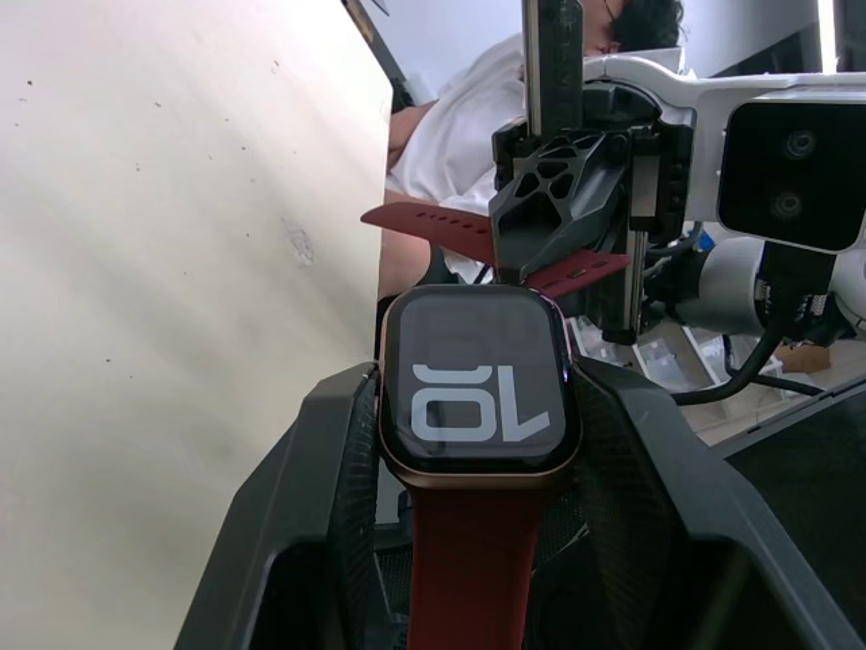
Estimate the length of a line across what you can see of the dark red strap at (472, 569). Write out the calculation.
True size ≈ 2.1 cm
Edges: (413, 568), (531, 571)
Size in pixels = √((531 - 413)² + (571 - 568)²) = 118 px
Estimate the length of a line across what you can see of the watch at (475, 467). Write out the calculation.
True size ≈ 2.8 cm
Edges: (389, 467), (570, 467)
Size in pixels = 570 - 389 = 181 px
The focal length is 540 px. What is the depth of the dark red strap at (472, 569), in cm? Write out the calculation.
Distance from the camera = focal length × true size / size in pixels = 540 × 2.1 / 118 = 9.6 cm
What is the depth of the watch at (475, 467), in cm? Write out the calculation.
Distance from the camera = focal length × true size / size in pixels = 540 × 2.8 / 181 = 8.4 cm
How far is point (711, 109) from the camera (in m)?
0.160
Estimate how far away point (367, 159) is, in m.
0.424
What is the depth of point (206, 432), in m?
0.173
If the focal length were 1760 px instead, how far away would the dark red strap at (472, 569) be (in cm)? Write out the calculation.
Distance from the camera = focal length × true size / size in pixels = 1760 × 2.1 / 118 = 31.3 cm
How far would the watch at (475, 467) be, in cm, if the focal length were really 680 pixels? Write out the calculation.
Distance from the camera = focal length × true size / size in pixels = 680 × 2.8 / 181 = 10.5 cm
